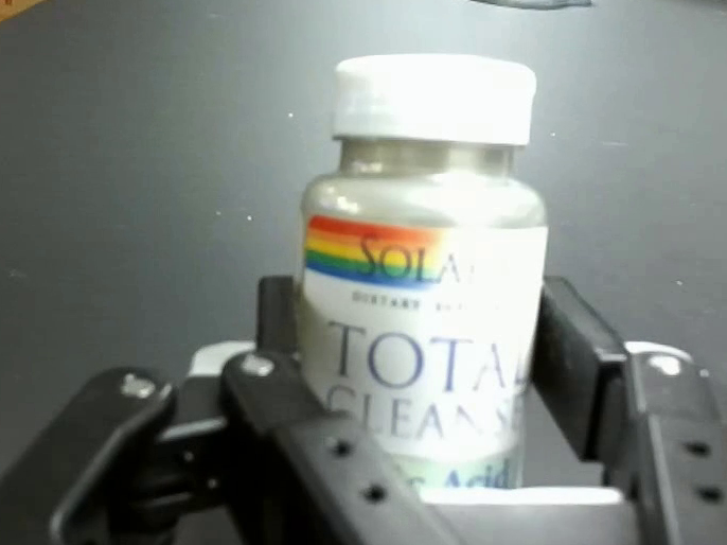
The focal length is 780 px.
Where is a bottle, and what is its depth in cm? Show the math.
Location: (425, 224)
Opposite edges: (303, 263), (541, 276)
Size in the image = √((541 - 303)² + (276 - 263)²) = 238 px
Physical size ≈ 4.5 cm
Distance = focal length · physical size / size in the image = 780 · 4.5 / 238 = 14.7 cm
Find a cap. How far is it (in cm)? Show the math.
Location: (425, 97)
Opposite edges: (337, 93), (531, 101)
Size in the image = √((531 - 337)² + (101 - 93)²) = 194 px
Physical size ≈ 3.6 cm
Distance = focal length · physical size / size in the image = 780 · 3.6 / 194 = 14.5 cm
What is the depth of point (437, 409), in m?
0.141
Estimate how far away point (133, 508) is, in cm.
11.4
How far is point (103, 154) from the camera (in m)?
0.357
